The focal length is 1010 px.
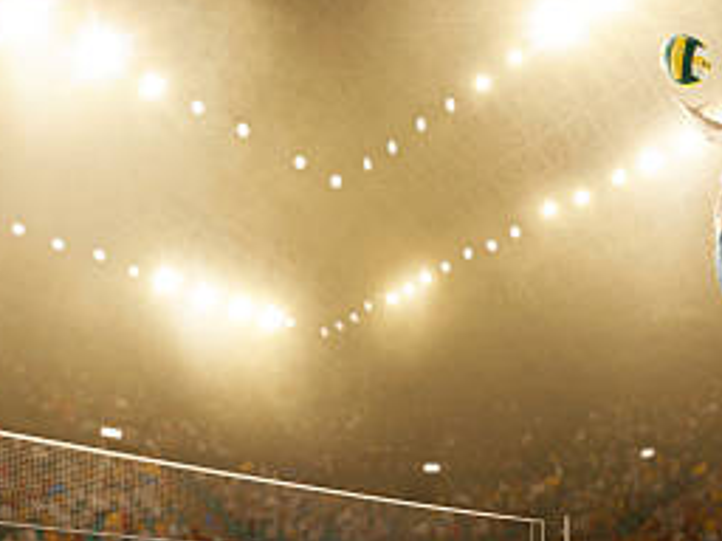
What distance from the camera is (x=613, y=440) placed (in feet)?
47.3

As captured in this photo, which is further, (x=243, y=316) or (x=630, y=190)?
(x=243, y=316)

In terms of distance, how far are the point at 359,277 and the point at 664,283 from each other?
498cm

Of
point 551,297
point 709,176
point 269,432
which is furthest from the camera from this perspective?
point 269,432

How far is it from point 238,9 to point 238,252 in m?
5.66

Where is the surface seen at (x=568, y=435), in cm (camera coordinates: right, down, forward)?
(318, 254, 1520)

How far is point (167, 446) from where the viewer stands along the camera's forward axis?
1704 cm

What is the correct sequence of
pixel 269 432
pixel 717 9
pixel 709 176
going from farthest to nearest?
pixel 269 432 > pixel 709 176 > pixel 717 9

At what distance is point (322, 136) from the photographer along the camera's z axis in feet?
45.5

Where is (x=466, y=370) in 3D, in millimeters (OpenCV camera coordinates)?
(1750, 1656, 16647)

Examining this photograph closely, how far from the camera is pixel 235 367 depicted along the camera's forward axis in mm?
18658

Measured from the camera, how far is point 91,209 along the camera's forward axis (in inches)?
632

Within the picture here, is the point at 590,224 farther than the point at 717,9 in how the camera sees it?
Yes

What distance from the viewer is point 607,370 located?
15.4 meters

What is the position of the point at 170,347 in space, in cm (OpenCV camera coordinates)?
(-319, 136, 1825)

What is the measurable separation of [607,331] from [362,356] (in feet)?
15.1

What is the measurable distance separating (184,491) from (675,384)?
7.35 metres

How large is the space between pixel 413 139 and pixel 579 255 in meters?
3.31

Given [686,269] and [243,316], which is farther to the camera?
[243,316]

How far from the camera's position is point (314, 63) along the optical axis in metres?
12.6

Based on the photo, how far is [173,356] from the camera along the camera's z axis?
18.3 metres

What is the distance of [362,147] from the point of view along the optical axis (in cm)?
1390

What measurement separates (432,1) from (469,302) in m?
6.20
